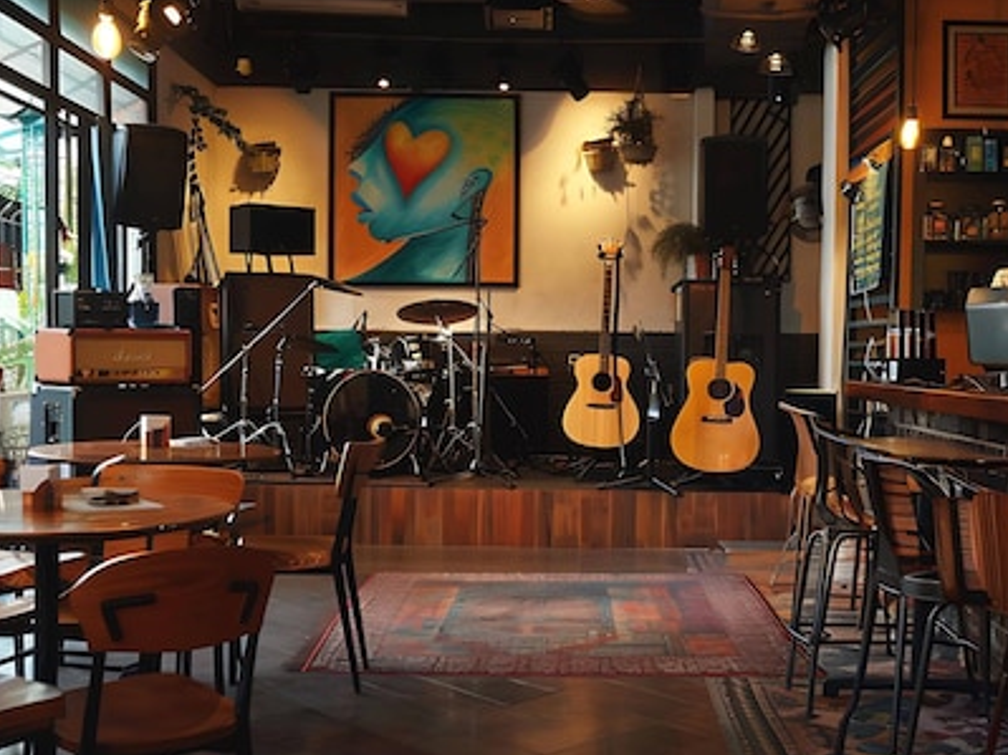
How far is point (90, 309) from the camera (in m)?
5.775
